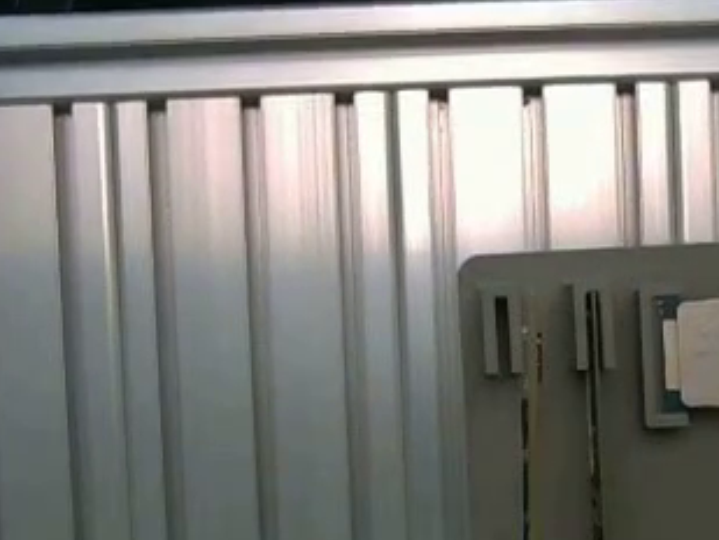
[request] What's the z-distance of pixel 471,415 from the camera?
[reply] 375 mm.
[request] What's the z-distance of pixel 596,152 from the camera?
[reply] 388 mm.
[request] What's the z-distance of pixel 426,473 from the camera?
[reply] 382 mm.
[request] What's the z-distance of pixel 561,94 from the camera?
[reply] 392 mm.
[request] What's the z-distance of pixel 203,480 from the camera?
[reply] 393 mm.
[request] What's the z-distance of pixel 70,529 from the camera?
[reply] 397 mm.
